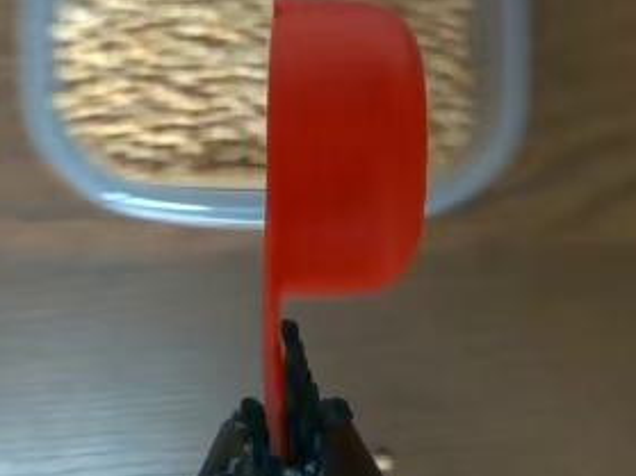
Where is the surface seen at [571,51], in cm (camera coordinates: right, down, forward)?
(11.0, -8.2, 32.7)

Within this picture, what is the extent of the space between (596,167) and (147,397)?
216 millimetres

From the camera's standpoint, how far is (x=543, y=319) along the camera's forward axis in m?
0.329

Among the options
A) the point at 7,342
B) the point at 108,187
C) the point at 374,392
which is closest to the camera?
the point at 108,187

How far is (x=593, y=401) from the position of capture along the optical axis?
0.333 meters

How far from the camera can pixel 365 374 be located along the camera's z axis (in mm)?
317

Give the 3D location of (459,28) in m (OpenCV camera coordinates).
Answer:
(0.050, -0.076, 0.267)

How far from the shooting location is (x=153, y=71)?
0.241 meters

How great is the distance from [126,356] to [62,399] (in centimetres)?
3.1

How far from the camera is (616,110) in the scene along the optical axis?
1.088ft

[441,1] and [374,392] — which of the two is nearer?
[441,1]

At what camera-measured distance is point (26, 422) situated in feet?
0.969

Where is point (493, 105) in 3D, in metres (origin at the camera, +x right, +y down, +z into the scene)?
(0.059, -0.045, 0.253)

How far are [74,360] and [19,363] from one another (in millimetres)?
22

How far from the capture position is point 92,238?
0.297 m

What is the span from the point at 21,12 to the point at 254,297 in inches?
5.94

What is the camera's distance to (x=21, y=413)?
0.295m

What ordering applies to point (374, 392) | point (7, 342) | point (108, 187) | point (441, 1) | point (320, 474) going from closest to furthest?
point (320, 474), point (108, 187), point (441, 1), point (7, 342), point (374, 392)

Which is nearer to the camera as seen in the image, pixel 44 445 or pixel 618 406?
pixel 44 445

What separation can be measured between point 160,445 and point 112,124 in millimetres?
141

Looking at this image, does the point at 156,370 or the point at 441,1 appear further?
the point at 156,370

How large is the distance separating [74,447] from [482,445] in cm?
17.1

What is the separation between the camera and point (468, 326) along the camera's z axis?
1.062 ft
